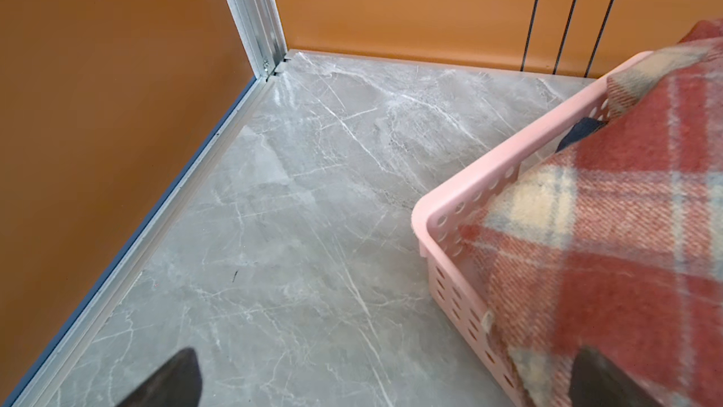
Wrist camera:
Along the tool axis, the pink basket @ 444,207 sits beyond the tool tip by 0.13m.
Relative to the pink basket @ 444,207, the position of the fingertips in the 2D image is lower.
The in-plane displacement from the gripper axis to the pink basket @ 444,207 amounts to 0.04m to the right and 0.04m down.
